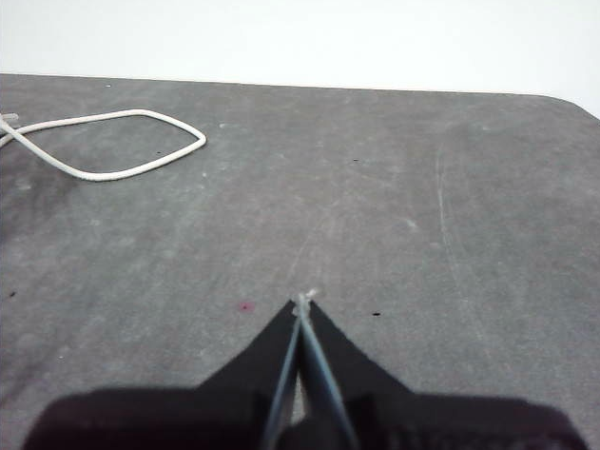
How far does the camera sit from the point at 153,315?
285mm

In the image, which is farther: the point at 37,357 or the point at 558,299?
the point at 558,299

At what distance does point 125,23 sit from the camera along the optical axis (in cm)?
68.4

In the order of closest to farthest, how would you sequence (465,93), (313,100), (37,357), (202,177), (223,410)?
(223,410) < (37,357) < (202,177) < (313,100) < (465,93)

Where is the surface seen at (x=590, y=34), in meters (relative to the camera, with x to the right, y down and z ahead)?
(0.453, -0.297, 0.658)

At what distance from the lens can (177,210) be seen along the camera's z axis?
391 mm

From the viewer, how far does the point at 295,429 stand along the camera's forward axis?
89 mm

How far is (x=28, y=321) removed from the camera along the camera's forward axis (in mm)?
277

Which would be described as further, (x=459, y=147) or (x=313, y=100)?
(x=313, y=100)

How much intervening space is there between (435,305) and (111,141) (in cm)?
41.4

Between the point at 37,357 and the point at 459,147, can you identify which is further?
the point at 459,147

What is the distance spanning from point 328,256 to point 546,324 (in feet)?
0.52

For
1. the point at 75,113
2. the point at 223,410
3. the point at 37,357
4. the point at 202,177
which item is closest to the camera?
the point at 223,410

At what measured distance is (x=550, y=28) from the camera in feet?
2.16

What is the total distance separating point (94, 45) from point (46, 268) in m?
0.53

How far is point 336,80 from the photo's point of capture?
2.360ft

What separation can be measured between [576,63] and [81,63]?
31.90 inches

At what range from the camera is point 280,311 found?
0.12 metres

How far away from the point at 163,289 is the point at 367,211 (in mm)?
195

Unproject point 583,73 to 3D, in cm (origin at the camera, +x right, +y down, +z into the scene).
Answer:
(46.3, -24.7, 69.3)

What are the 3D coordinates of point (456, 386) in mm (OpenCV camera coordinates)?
(90, 93, 245)

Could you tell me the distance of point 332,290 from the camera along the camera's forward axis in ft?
1.01

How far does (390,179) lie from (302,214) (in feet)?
0.39
